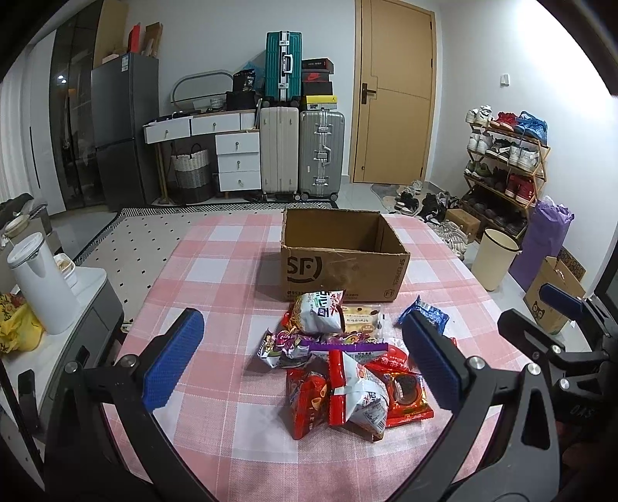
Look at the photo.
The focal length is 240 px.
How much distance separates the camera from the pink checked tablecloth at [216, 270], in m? 0.53
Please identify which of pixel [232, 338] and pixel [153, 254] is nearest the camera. pixel [232, 338]
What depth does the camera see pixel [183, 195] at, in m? 2.24
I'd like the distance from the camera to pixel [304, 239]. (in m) 0.59
